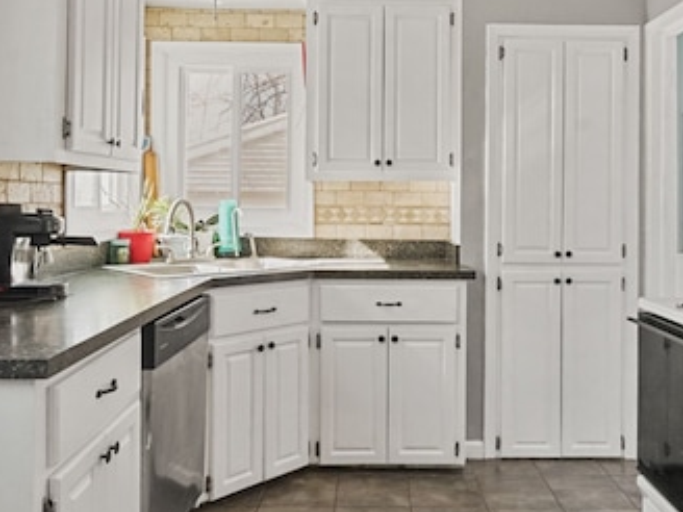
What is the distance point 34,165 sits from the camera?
2807mm

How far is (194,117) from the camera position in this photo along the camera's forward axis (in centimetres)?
419

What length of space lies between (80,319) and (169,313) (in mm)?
563

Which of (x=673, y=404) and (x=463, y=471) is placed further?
(x=463, y=471)

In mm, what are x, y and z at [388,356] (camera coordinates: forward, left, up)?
(3564, -223, -466)

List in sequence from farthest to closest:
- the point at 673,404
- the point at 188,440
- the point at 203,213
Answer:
the point at 203,213 > the point at 188,440 > the point at 673,404

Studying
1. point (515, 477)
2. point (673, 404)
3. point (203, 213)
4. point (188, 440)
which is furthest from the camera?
point (203, 213)

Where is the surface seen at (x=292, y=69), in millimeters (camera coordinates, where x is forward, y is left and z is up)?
(4138, 273, 1046)

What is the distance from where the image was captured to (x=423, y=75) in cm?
365

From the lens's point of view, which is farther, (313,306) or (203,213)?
(203,213)

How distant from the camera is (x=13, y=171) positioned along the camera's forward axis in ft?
8.62

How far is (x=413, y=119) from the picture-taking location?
367 cm

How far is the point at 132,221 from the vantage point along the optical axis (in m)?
3.87

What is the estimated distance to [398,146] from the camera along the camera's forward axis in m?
3.68

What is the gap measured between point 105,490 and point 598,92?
113 inches

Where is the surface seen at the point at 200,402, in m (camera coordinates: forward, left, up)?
(2.95, 0.53, -0.55)

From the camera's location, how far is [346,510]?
3.17m

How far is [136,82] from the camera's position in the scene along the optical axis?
3.03m

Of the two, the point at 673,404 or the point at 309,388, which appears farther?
the point at 309,388

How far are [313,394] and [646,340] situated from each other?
65.6 inches

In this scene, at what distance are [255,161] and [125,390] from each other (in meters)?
2.31

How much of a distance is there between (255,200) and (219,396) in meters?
1.37

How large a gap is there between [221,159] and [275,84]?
52 centimetres
